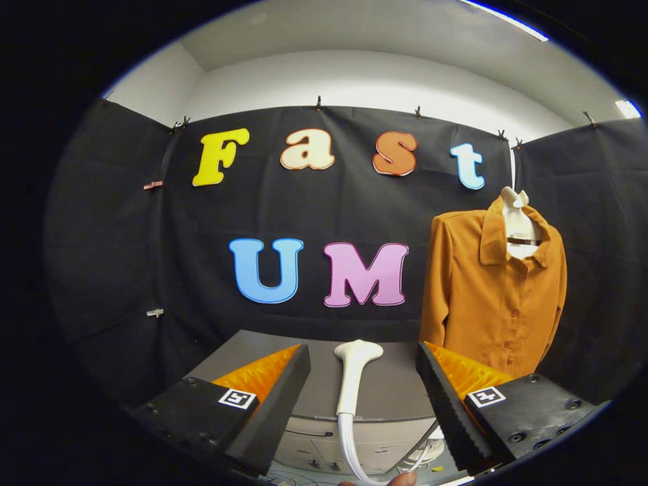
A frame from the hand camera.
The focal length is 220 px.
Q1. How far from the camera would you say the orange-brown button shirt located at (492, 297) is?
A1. 13.4in

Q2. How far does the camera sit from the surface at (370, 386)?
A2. 13.9in

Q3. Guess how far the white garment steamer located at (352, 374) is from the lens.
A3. 14.2in

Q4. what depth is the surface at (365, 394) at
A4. 12.9in

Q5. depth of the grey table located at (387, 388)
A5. 13.4in

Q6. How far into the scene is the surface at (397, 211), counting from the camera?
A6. 35.6in

